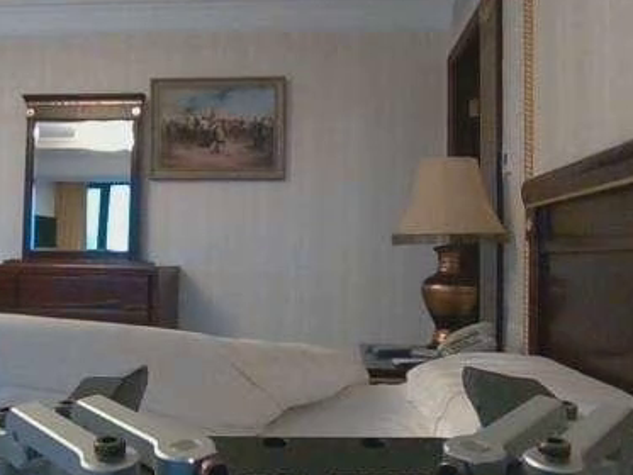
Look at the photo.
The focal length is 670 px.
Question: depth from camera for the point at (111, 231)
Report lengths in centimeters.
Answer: approx. 373.0 cm

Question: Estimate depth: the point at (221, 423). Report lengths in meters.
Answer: approx. 1.158 m

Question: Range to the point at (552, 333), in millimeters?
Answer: approx. 1845 mm

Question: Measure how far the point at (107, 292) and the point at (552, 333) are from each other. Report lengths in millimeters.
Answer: approx. 2206 mm

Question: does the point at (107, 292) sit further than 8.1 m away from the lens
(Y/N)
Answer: N

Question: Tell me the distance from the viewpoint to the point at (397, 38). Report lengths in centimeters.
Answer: approx. 375.9 cm

